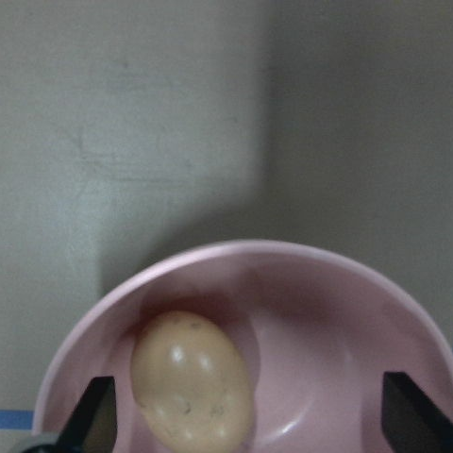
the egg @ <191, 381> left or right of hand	Left
